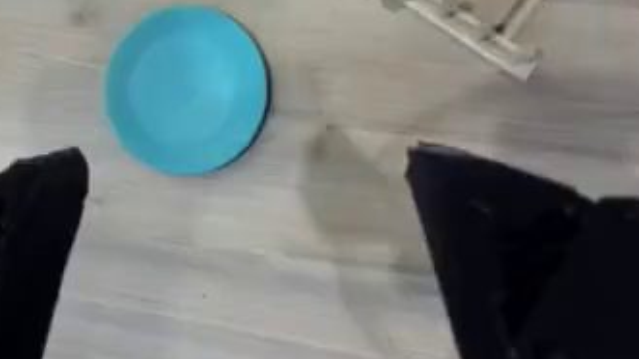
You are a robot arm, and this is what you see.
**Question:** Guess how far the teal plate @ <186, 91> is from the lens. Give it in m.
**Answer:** 0.469 metres, roughly.

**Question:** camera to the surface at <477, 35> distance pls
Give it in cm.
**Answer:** 43.2 centimetres, roughly.

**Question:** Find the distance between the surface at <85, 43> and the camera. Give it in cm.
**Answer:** I'd say 48.0 centimetres.

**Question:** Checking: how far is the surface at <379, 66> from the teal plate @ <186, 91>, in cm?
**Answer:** Just about 12.9 centimetres.

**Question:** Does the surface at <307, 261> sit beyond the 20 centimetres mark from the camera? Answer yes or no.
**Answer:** Yes

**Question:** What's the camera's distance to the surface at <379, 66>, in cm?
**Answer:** It's about 45.7 centimetres away.

